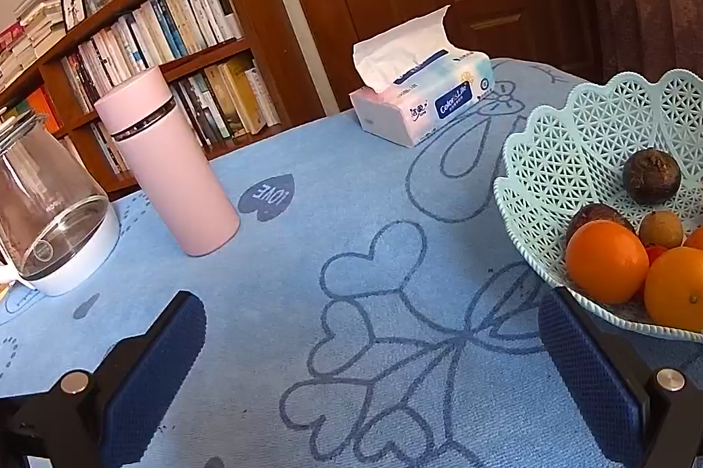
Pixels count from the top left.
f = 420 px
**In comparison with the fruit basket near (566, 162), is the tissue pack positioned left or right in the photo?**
Left

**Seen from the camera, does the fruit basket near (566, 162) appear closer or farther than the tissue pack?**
Closer

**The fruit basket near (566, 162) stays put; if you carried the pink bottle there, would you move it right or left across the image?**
Right

